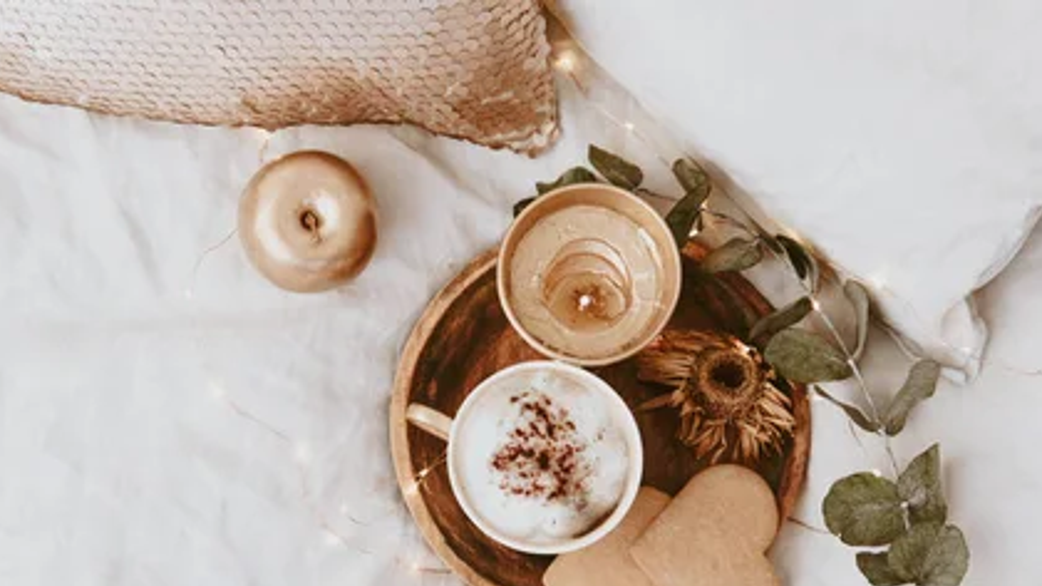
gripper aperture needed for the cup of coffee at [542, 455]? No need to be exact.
Around 9 cm, I'd say.
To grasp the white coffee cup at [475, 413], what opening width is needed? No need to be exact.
Best guess: 9 cm.
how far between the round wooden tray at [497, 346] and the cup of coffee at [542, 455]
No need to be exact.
The distance is about 7 cm.
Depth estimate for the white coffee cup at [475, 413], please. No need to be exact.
It's 95 cm away.
